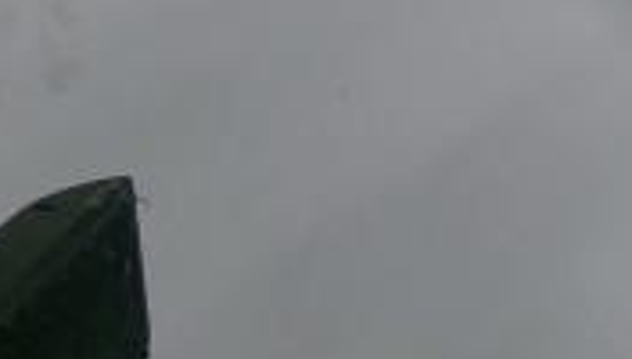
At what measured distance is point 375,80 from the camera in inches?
8.49

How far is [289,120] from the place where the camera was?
0.711ft

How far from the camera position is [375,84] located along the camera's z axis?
0.215 m

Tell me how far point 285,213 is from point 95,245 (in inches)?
4.81

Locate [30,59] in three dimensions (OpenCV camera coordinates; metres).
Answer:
(-0.084, -0.036, 0.242)

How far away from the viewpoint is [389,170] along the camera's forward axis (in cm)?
20.5

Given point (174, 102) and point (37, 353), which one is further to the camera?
point (174, 102)

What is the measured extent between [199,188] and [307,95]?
0.127 ft

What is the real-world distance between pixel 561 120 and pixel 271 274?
86 mm

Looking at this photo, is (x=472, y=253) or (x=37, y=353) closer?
(x=37, y=353)

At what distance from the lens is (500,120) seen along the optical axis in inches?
8.02

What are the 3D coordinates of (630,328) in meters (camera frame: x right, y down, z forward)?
(0.075, 0.035, 0.178)

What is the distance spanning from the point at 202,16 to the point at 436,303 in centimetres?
11.0

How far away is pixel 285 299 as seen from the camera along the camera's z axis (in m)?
0.199

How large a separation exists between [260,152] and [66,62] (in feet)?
0.226

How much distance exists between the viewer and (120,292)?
3.60 inches

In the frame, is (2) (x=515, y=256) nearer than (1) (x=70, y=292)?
No

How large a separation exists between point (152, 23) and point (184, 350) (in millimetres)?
98

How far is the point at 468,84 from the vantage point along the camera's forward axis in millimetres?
209

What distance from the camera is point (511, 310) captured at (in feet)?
0.610

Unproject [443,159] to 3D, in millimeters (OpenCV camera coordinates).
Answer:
(34, -5, 203)
